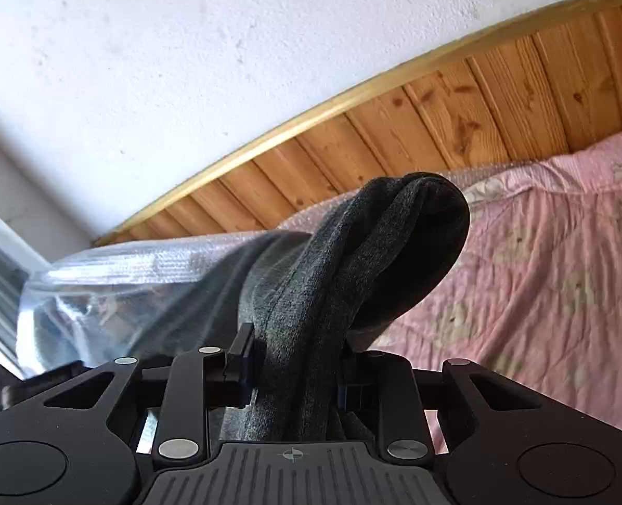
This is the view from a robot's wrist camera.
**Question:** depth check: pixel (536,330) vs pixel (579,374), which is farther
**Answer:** pixel (536,330)

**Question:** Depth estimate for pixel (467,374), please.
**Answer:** approx. 8.5 cm

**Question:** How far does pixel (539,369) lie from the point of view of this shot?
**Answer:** approx. 31.1 cm

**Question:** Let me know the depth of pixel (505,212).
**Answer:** approx. 44.7 cm

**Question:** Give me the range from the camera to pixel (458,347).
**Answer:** approx. 39.1 cm

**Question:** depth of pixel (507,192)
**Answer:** approx. 44.2 cm

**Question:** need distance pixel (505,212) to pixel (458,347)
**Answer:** approx. 18.5 cm

